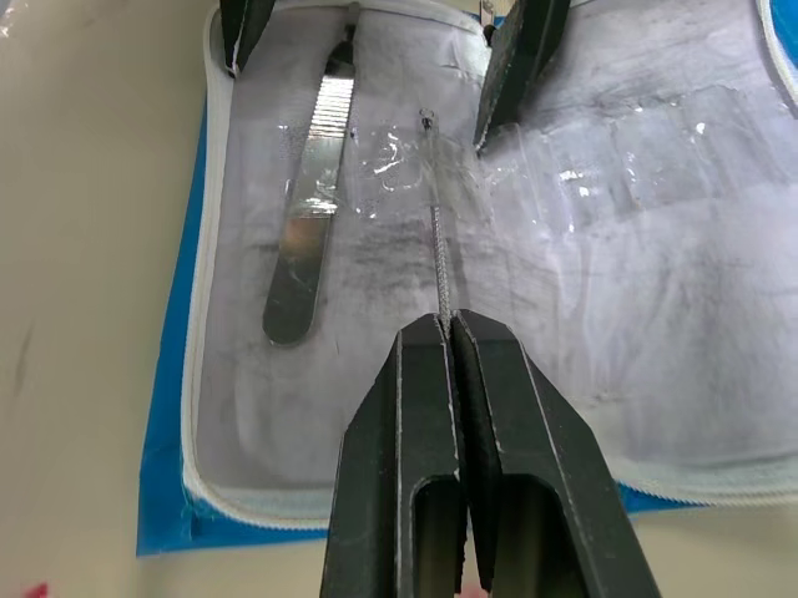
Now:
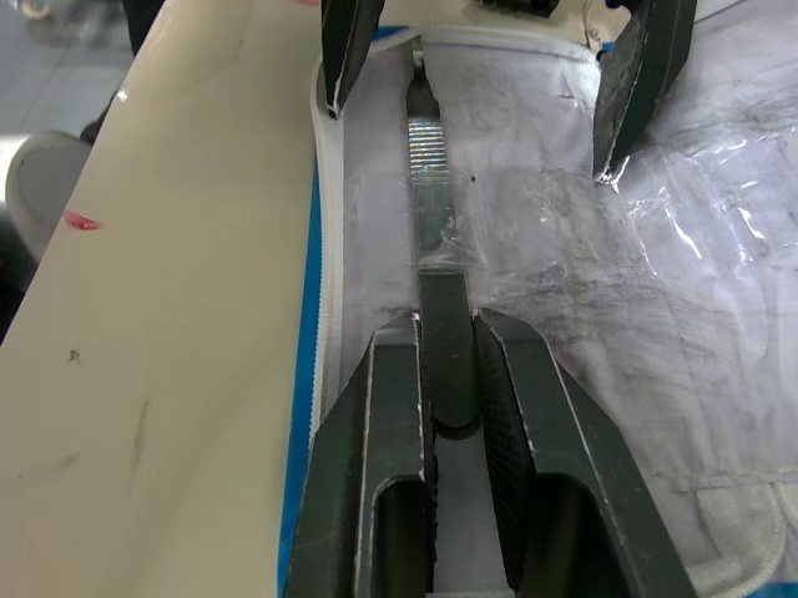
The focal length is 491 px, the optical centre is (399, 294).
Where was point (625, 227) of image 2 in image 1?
[480, 192]
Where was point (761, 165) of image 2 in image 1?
[596, 146]
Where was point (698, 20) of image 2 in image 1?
[573, 6]
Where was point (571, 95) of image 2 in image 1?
[456, 65]
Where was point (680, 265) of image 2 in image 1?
[521, 229]
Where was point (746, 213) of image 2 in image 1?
[579, 188]
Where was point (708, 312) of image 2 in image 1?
[539, 270]
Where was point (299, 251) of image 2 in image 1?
[182, 196]
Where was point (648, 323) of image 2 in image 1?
[488, 277]
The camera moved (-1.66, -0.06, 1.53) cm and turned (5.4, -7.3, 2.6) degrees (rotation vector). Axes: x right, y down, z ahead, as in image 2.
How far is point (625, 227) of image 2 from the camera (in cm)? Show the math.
In image 1: (480, 192)
Lens distortion: small
With the camera's turn undone = (480, 192) rotated by (-5.4, 7.3, -2.6) degrees = (540, 232)
Shift in x = 540 - 625 = -85 px
Pixels from centre = 540 - 399 = 141 px
Depth = (focal length * move right - pixels from centre * move ahead) / shift = (491 * (-1.66) - 141 * 1.53) / (-85) = (-815.06 - 215.73) / (-85) = -1030.79 / (-85) = 12.1 cm
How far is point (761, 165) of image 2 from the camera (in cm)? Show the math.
In image 1: (596, 146)
Lens distortion: small
With the camera's turn undone = (596, 146) rotated by (-5.4, 7.3, -2.6) degrees = (660, 177)
Shift in x = 660 - 761 = -101 px
Pixels from centre = 660 - 399 = 261 px
Depth = (focal length * move right - pixels from centre * move ahead) / shift = (491 * (-1.66) - 261 * 1.53) / (-101) = (-815.06 - 399.33) / (-101) = -1214.39 / (-101) = 12.0 cm
